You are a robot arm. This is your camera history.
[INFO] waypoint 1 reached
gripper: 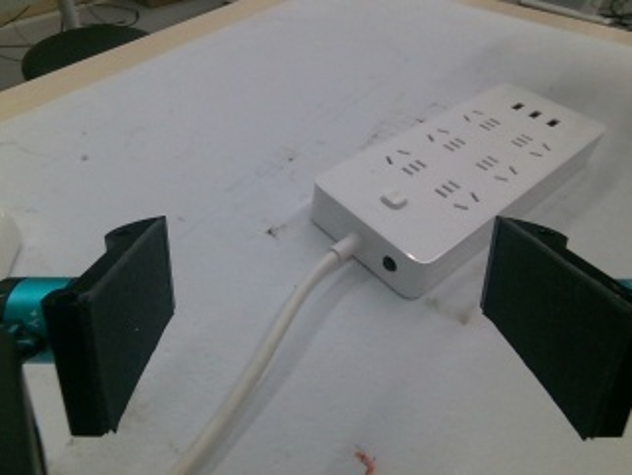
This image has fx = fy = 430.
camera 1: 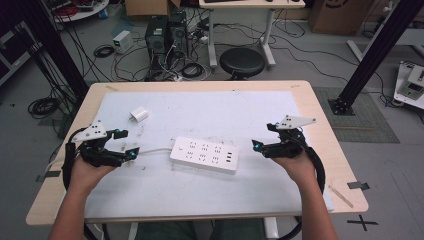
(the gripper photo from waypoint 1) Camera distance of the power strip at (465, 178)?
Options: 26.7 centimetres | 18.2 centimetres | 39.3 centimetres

26.7 centimetres

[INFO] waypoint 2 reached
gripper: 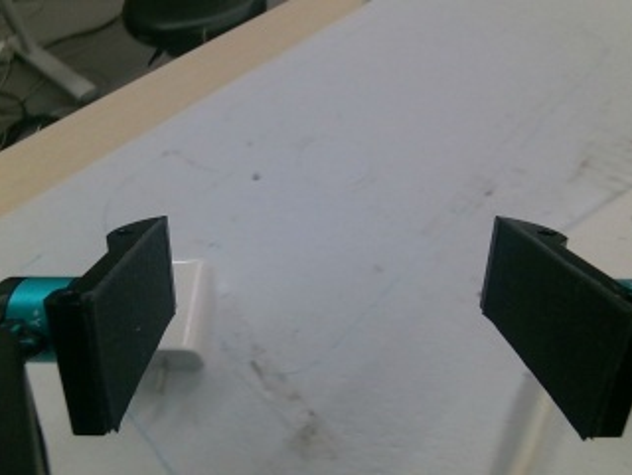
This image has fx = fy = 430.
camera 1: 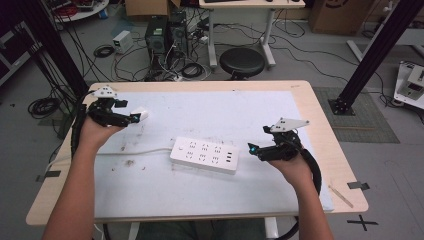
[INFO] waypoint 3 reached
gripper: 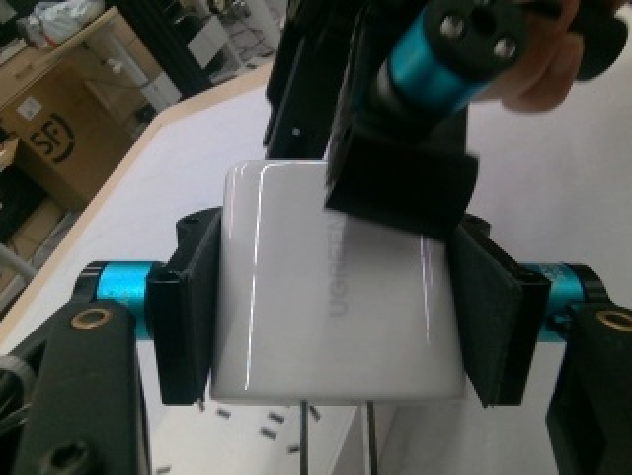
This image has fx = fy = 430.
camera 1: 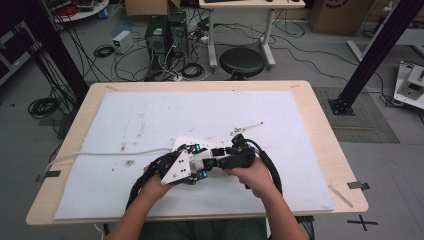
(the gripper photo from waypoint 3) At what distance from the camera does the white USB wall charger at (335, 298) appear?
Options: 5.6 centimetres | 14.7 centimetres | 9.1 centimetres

9.1 centimetres

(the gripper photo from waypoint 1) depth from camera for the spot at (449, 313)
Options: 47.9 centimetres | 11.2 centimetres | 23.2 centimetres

23.2 centimetres

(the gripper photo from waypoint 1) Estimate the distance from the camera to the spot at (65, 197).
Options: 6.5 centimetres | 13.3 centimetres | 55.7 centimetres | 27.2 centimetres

27.2 centimetres

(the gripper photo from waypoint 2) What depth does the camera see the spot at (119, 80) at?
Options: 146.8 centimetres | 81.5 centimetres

146.8 centimetres

